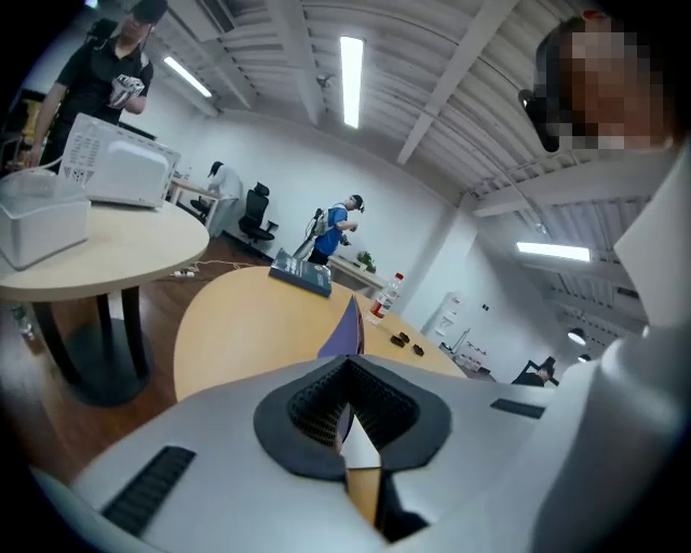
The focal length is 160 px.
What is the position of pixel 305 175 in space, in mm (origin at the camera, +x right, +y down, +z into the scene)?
(-750, -1809, 2596)

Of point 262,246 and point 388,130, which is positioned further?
point 262,246

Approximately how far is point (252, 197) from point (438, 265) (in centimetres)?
334.9

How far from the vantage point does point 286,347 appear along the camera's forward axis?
0.968 ft

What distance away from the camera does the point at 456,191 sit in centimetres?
251.1

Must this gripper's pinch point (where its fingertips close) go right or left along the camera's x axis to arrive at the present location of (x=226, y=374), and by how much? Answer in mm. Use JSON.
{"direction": "left", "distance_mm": 176}

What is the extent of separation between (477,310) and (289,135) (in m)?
5.263

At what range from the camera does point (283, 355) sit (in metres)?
0.269

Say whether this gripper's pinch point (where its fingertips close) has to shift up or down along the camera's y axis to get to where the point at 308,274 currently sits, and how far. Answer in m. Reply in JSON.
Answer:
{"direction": "up", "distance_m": 0.059}

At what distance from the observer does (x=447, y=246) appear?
2.543 m

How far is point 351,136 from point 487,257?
3565 mm

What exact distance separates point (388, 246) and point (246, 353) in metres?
2.809

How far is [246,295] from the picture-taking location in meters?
0.378

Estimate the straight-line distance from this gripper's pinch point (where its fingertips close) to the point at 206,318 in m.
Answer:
0.293

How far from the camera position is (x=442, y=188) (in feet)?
8.250

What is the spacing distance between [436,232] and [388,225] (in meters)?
0.936

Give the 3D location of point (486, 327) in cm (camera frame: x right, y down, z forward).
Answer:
(327.0, 121.0, 303.8)

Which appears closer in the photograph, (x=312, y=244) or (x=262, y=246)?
(x=312, y=244)

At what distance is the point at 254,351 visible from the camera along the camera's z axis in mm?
241

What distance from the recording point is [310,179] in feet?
8.568

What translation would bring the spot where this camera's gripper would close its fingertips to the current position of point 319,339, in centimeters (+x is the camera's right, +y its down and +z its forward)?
(-7.5, 9.9, 26.3)

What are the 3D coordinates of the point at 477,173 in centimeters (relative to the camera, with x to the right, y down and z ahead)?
(204.6, -161.5, 188.2)

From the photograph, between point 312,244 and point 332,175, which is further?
point 332,175

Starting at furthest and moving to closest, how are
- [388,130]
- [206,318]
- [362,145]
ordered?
1. [362,145]
2. [388,130]
3. [206,318]

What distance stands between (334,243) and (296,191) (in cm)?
142.1

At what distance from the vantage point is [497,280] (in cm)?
284.0

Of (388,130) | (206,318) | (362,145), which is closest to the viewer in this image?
(206,318)
